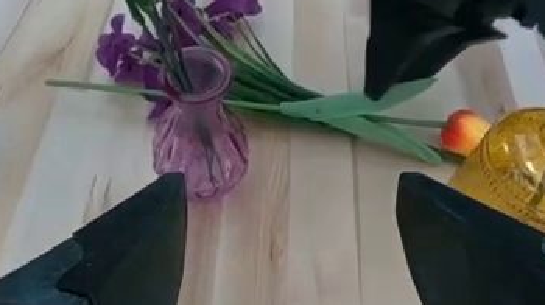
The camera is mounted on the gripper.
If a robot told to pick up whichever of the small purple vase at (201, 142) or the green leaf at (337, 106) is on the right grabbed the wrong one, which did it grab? the small purple vase
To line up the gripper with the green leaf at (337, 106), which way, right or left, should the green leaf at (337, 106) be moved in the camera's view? left
